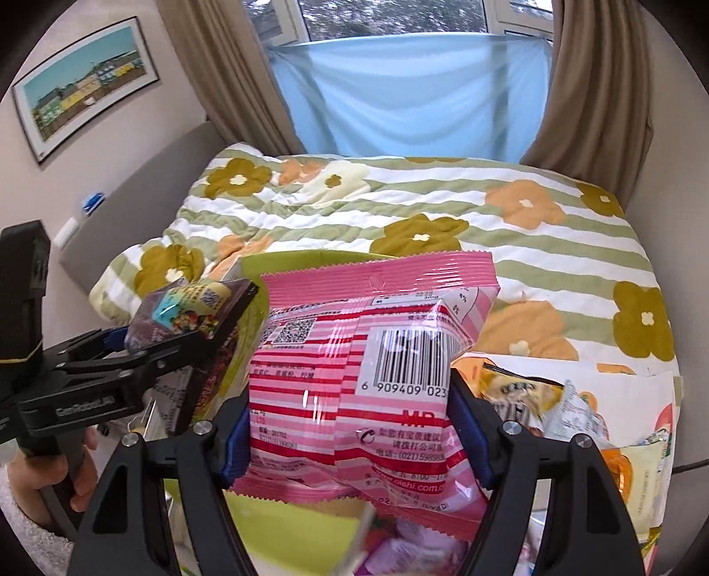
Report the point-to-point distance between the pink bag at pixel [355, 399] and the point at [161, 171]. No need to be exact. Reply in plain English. The distance separating the pink bag at pixel [355, 399] and the point at [161, 171] is roughly 53 inches.
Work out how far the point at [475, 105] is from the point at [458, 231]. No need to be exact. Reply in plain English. The vector from the point at [475, 105] to the point at [458, 231] has a length of 30 inches.
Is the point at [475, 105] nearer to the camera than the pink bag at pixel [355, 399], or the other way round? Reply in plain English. Of the two, the pink bag at pixel [355, 399] and the point at [475, 105], the one nearest the camera is the pink bag at pixel [355, 399].
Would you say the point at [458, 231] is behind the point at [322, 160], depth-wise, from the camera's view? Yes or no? No
